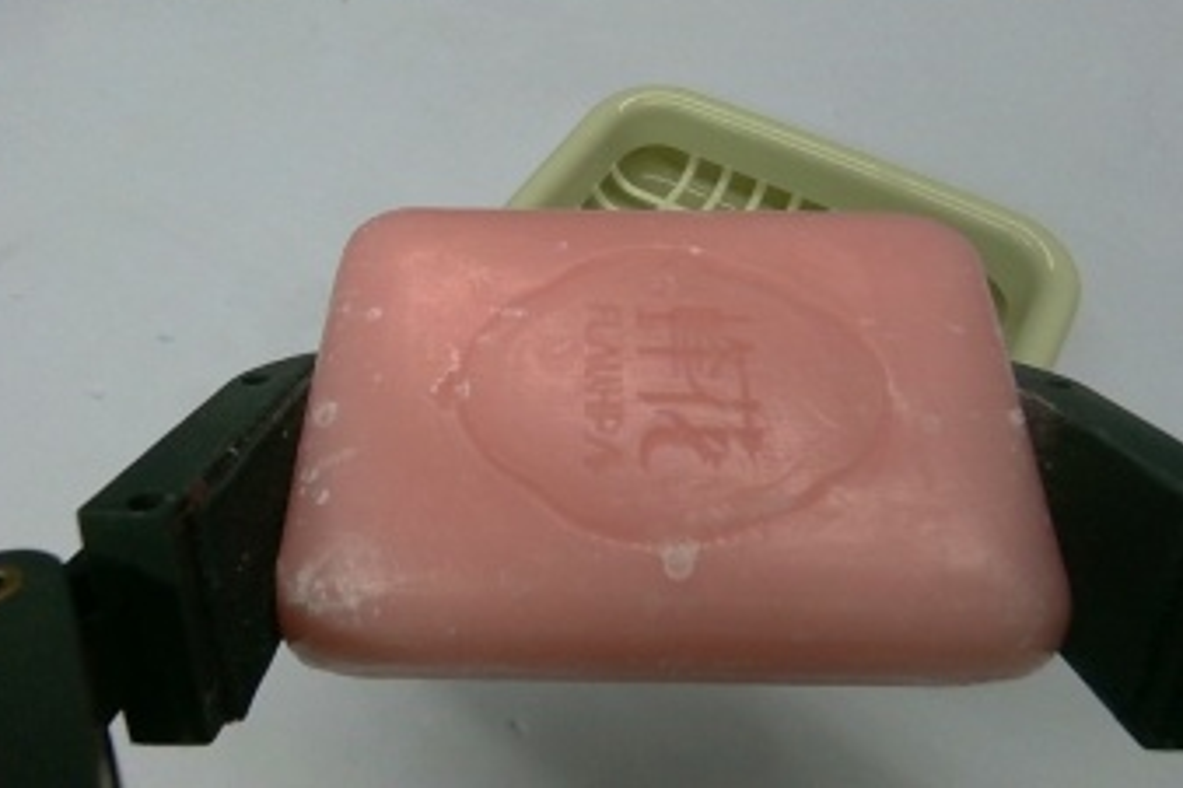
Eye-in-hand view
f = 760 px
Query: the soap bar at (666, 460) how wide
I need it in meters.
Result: About 0.049 m.
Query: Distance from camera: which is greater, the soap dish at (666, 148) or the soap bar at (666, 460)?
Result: The soap dish.
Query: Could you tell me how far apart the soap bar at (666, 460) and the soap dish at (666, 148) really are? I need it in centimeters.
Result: About 15.0 cm.
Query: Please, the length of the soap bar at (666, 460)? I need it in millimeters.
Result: About 74 mm.
